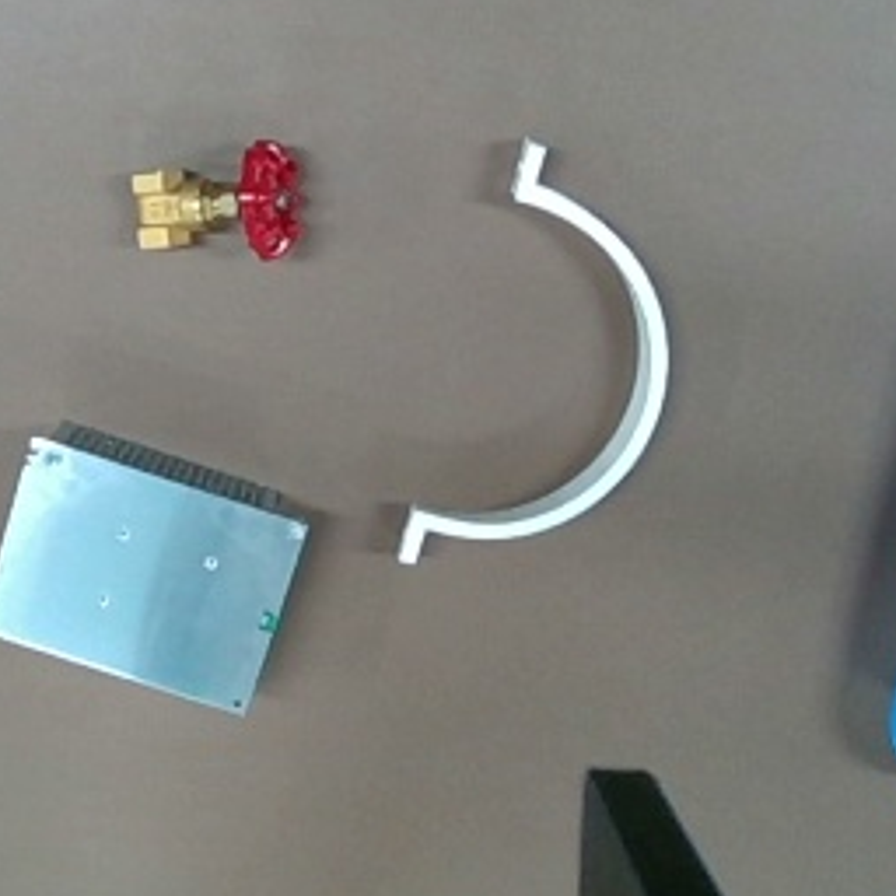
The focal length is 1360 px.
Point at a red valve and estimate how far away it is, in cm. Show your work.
Position in the image: (267, 194)
Endpoints: (267, 141), (267, 260)
Span in the image = 260 - 141 = 119 px
Real span ≈ 5.1 cm
Depth = focal length × real span / span in the image = 1360 × 5.1 / 119 = 58.3 cm
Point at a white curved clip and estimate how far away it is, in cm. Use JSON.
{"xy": [561, 505], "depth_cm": 61.5}
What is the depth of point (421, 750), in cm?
66.2
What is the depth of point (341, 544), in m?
0.65
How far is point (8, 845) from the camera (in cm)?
68.6
